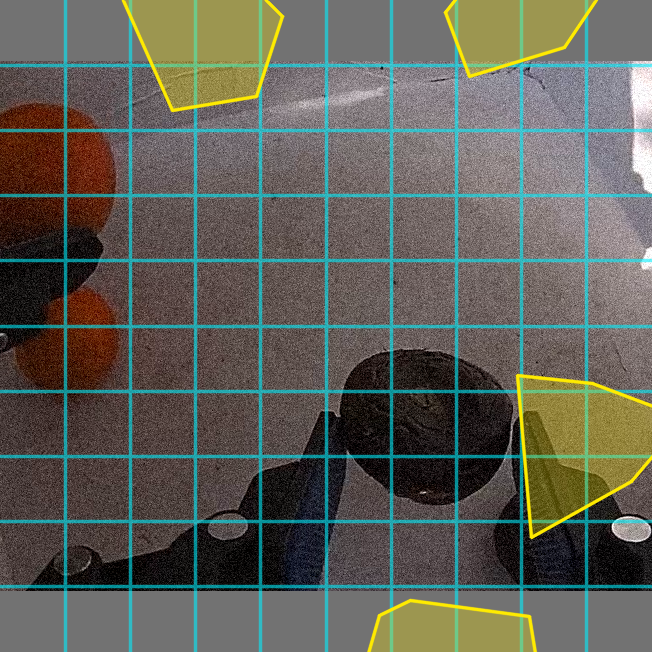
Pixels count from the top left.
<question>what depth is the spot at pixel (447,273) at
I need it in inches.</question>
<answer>roughly 7.9 in</answer>
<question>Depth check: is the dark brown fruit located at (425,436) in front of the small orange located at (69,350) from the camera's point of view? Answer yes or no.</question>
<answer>yes</answer>
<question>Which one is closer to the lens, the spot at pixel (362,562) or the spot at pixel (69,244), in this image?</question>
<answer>the spot at pixel (69,244)</answer>
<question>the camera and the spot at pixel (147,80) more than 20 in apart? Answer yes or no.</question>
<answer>no</answer>
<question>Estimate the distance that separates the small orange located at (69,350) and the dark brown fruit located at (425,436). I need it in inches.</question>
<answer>roughly 4.6 in</answer>
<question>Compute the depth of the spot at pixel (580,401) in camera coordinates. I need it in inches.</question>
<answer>roughly 7.1 in</answer>
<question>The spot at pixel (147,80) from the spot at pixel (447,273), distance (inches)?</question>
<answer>roughly 6.0 in</answer>
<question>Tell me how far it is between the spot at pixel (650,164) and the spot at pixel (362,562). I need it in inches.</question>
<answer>roughly 8.0 in</answer>
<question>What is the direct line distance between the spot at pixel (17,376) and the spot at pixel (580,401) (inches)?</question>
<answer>roughly 8.5 in</answer>
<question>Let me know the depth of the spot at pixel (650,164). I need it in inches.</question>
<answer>roughly 7.7 in</answer>
